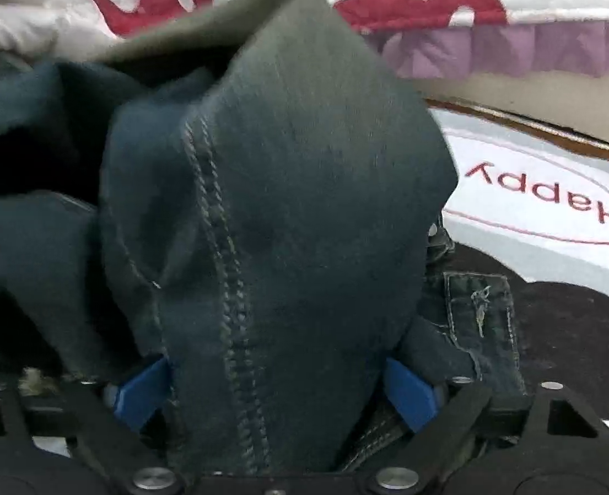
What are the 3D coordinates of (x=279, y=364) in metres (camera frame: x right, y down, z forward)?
(-0.008, 0.037, 0.127)

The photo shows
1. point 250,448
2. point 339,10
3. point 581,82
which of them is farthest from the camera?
point 339,10

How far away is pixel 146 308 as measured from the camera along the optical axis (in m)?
0.15

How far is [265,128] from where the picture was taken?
0.13m

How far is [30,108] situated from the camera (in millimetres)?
144

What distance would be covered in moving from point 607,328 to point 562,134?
199 millimetres

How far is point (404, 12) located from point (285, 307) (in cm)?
30.5

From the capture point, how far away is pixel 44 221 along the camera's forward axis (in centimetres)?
14.6

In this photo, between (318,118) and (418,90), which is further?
(418,90)

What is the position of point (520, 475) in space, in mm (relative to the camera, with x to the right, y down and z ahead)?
(36, 37, 53)

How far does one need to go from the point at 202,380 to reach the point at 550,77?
0.35 m

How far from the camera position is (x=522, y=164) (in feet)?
0.97

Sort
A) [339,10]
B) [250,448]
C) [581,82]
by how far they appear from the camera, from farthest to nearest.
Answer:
[339,10]
[581,82]
[250,448]

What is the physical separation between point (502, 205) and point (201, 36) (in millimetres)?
224

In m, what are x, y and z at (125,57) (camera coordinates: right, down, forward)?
(-0.099, -0.109, 0.198)

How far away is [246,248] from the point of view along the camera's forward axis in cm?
12.6

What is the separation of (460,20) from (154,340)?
32.8cm

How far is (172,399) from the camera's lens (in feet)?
0.45

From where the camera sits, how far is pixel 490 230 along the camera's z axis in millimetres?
255

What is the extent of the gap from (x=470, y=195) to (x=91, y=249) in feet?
0.81

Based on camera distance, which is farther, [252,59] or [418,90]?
[418,90]

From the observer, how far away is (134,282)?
0.15 m

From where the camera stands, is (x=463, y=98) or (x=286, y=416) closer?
(x=286, y=416)
